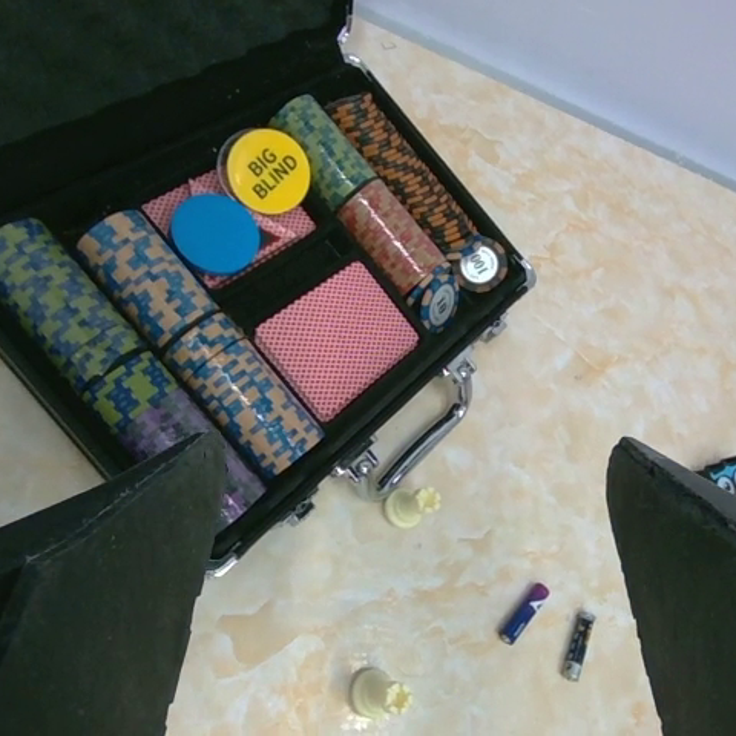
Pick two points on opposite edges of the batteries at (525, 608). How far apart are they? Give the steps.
Physical size ~ 4.3 cm
Endpoints: (504, 639), (543, 584)
Size in pixels = sqrt((543 - 504)**2 + (639 - 584)**2) = 67 px
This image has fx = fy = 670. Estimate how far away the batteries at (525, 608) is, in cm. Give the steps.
Depth = focal length * physical size / size in pixels = 670 * 4.3 / 67 = 43.0 cm
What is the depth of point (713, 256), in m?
0.641
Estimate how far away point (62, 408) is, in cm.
30.4
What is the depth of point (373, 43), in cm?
52.4
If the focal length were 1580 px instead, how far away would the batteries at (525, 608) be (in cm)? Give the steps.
Depth = focal length * physical size / size in pixels = 1580 * 4.3 / 67 = 101.4 cm
